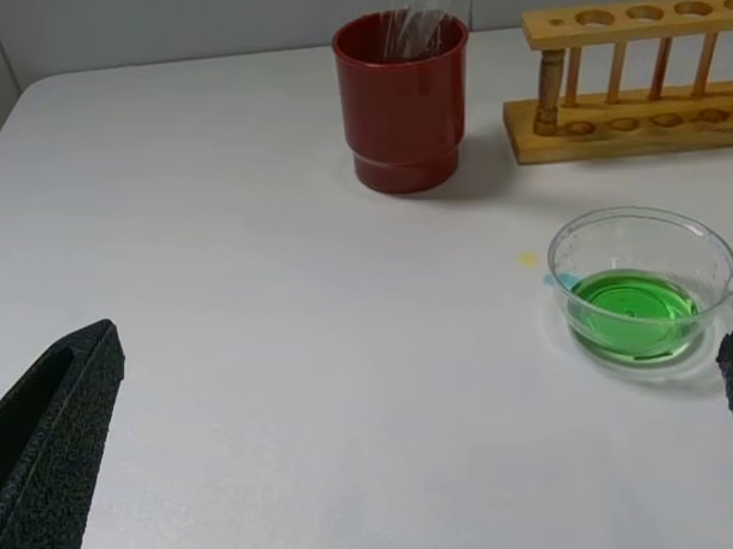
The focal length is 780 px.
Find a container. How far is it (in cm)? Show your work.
Position in the image: (648, 275)
Edge pixels: (575, 219), (701, 338)
Size in the image = sqrt((701 - 575)**2 + (338 - 219)**2) = 173 px
Real size ~ 8.8 cm
Distance from the camera = focal length * real size / size in the image = 780 * 8.8 / 173 = 39.7 cm
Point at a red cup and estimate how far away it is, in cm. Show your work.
Position in the image: (400, 98)
Edge pixels: (341, 100), (464, 106)
Size in the image = sqrt((464 - 341)**2 + (106 - 100)**2) = 123 px
Real size ~ 7.4 cm
Distance from the camera = focal length * real size / size in the image = 780 * 7.4 / 123 = 46.9 cm
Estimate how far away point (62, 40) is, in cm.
67.6
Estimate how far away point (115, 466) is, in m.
0.366
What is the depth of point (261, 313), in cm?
43.1
